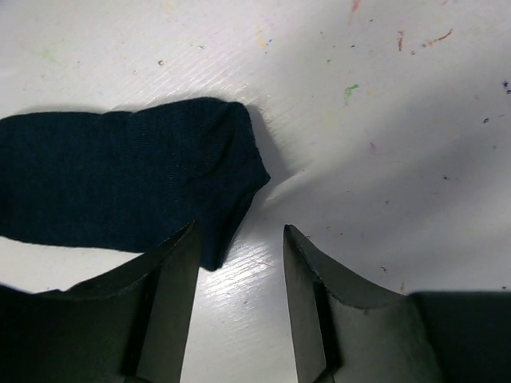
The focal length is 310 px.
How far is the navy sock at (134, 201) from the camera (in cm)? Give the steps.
Physical size: about 8.0 cm
Endpoints: (134, 112), (134, 251)
Size in the image = 251 - 112 = 139 px
Distance = focal length * physical size / size in the image = 310 * 8.0 / 139 = 17.8 cm
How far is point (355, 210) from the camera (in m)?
0.164
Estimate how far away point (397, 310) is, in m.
0.038
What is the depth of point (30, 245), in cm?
21.3
